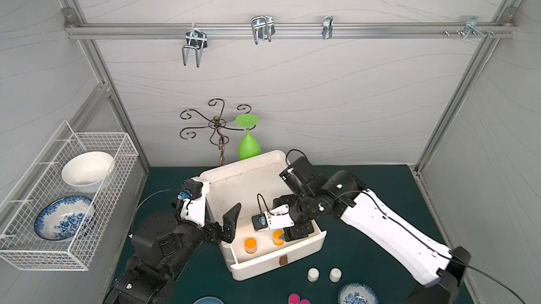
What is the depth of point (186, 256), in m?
0.532
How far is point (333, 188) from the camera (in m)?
0.526
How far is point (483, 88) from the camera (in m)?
0.920
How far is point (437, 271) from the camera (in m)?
0.455
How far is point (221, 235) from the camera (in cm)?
59.2
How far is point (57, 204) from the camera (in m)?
0.649
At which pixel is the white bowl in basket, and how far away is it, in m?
(83, 171), 0.734 m
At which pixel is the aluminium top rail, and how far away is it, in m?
(505, 29), 0.803 m
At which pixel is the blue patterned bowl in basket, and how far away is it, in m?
(59, 219), 0.655 m
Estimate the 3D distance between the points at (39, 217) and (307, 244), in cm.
61.7
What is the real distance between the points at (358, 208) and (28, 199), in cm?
68.7
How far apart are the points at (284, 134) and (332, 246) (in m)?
0.523
